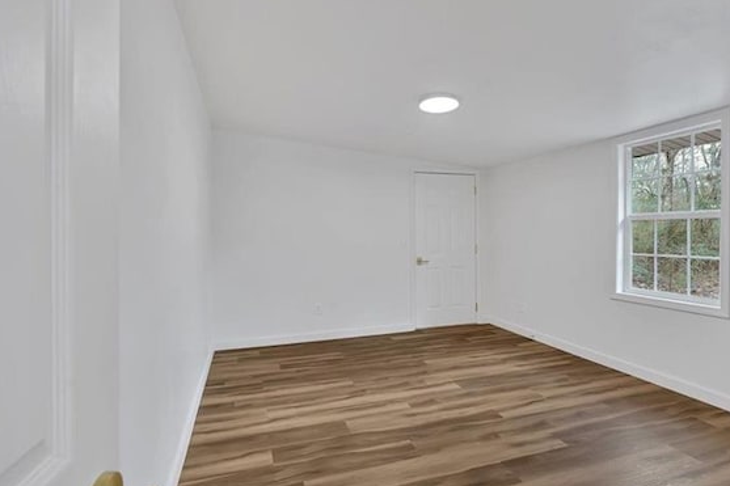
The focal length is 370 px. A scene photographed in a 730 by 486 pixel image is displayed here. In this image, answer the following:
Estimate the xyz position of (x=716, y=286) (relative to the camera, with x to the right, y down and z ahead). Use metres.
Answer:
(2.60, 0.32, 2.73)

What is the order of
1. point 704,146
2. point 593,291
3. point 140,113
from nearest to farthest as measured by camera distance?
point 140,113, point 704,146, point 593,291

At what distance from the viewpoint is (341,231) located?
440 cm

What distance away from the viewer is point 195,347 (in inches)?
106

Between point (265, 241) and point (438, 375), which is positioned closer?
point (438, 375)

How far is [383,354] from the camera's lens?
3812mm

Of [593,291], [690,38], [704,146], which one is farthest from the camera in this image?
[593,291]

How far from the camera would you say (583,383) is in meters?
3.03

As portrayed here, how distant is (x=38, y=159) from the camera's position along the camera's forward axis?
377 mm

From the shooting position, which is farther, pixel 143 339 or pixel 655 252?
pixel 655 252

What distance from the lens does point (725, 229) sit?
2.58m

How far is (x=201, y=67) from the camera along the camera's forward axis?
96.1 inches

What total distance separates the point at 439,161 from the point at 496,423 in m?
3.25

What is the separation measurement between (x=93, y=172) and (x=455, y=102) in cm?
263

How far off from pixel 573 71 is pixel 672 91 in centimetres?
77

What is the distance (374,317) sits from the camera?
4.53 metres

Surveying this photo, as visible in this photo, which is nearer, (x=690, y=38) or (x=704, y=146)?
(x=690, y=38)

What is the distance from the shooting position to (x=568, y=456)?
6.67 ft

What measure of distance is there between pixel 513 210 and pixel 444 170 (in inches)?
39.0

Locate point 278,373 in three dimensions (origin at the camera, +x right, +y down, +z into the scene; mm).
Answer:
(-776, 1175, 3284)

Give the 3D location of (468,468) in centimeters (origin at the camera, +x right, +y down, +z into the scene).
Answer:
(54, 119, 193)

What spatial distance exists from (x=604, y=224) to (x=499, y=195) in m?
1.50

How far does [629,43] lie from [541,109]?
958mm
